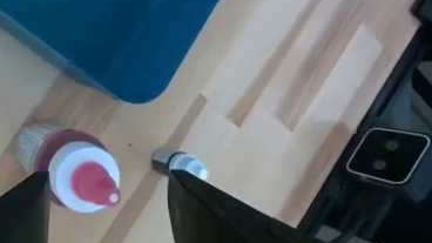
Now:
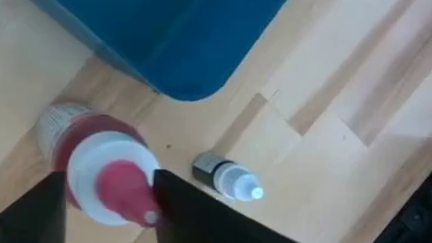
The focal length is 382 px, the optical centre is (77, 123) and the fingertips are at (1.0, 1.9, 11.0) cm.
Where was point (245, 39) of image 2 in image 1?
[181, 48]
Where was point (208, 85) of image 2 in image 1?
[155, 88]
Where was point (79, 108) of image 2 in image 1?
[47, 127]
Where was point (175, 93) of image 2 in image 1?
[130, 97]
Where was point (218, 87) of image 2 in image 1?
[164, 88]
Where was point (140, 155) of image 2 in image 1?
[103, 157]
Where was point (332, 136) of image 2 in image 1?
[263, 126]
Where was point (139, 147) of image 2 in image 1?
[101, 151]
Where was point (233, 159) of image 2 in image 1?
[183, 150]
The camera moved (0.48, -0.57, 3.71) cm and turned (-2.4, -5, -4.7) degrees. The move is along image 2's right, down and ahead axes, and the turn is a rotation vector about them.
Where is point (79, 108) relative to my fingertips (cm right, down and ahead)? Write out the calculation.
Same point in image 1: (47, 127)
Lens distortion: small
With the camera's turn undone = (47, 127) rotated by (2.4, 5, 4.7) degrees = (81, 110)
Disparity in x = 81 − 79 = 2 px, too small to triangulate
Depth ≈ 17.9 cm
Right of the camera = (x − centre x) × depth / focal length = (79 − 77) × 17.9 / 382 = 0.1 cm
Down from the camera = (y − centre y) × depth / focal length = (108 − 123) × 17.9 / 382 = -0.7 cm
Offset = (right, down, depth) − fingertips = (0.1, -0.7, 17.9) − (1.0, 1.9, 11.0) = (-0.9, -2.6, 6.9) cm
Between the fingers? no
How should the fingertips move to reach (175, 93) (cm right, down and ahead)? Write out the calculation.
Same point in image 1: (130, 97)
Lens distortion: small
With the camera's turn undone = (130, 97) rotated by (2.4, 5, 4.7) degrees = (167, 86)
Disparity in x = 167 − 175 = -8 px, too small to triangulate
Depth ≈ 15.0 cm
Right of the camera = (x − centre x) × depth / focal length = (175 − 77) × 15.0 / 382 = 3.8 cm
Down from the camera = (y − centre y) × depth / focal length = (93 − 123) × 15.0 / 382 = -1.2 cm
Offset = (right, down, depth) − fingertips = (3.8, -1.2, 15.0) − (1.0, 1.9, 11.0) = (2.8, -3.1, 4.0) cm
Between the fingers? no
